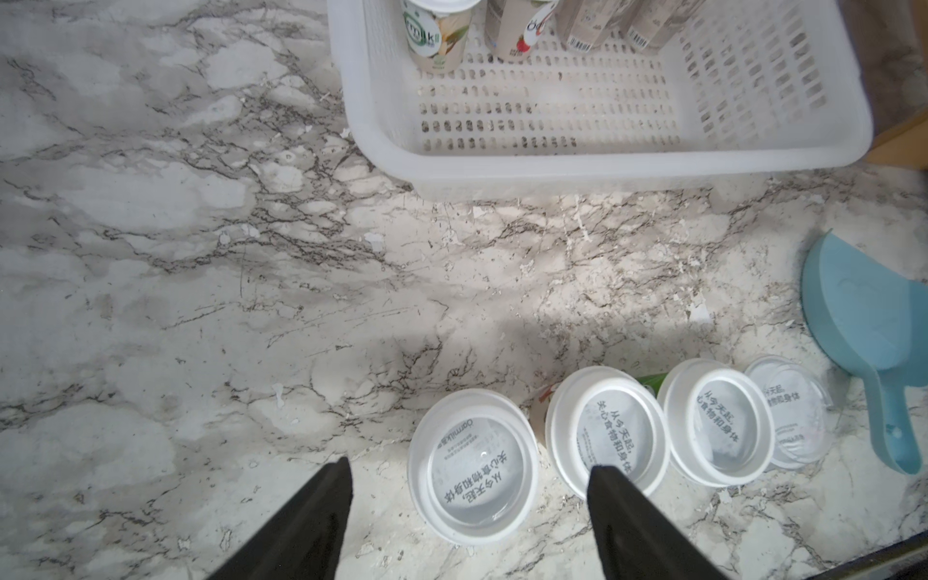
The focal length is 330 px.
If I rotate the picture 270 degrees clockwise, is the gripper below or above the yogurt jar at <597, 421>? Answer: Below
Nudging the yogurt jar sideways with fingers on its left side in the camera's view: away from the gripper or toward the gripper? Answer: Away from the gripper
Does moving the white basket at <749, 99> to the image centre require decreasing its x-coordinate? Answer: Yes
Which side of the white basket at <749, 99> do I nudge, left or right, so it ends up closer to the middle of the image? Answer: Right
